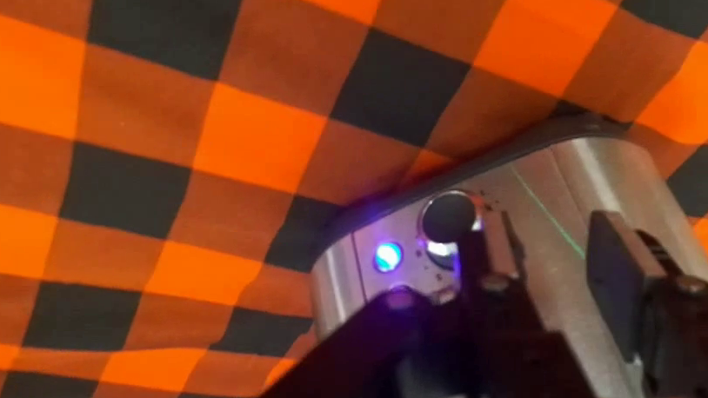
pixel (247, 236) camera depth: 27.6cm
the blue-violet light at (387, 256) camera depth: 23.3cm
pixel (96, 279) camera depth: 28.6cm
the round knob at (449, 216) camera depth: 21.3cm
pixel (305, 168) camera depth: 25.2cm
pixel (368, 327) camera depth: 11.5cm
